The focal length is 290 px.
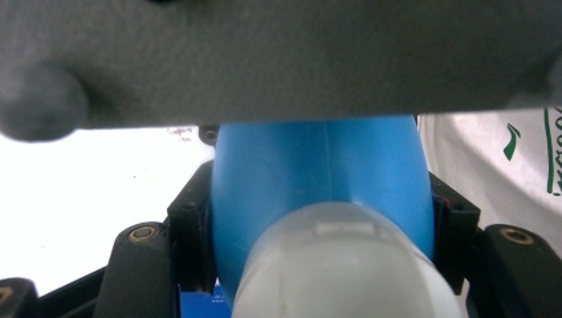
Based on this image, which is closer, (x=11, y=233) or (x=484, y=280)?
(x=484, y=280)

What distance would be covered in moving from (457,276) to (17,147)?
45.8cm

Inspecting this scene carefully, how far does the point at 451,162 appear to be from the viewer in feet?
1.322

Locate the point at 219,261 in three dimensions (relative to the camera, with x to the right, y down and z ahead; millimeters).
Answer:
(-16, 26, 74)

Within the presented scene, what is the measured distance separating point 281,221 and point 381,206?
0.024 meters

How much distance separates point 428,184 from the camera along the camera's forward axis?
0.263 feet

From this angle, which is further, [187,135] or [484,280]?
[187,135]

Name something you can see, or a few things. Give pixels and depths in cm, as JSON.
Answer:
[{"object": "white cap", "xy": [345, 272], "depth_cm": 5.1}]

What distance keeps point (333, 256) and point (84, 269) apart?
429 mm

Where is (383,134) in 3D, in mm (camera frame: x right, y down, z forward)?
(26, -6, 73)

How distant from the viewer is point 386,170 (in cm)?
7.2

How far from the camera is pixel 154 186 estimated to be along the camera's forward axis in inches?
14.09

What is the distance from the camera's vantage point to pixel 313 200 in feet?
0.221

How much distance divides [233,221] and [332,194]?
2.5 centimetres

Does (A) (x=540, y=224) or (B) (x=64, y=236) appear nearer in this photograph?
(A) (x=540, y=224)

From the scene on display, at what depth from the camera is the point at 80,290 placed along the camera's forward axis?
63 mm

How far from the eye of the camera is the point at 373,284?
50 millimetres

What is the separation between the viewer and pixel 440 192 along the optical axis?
8.3 centimetres
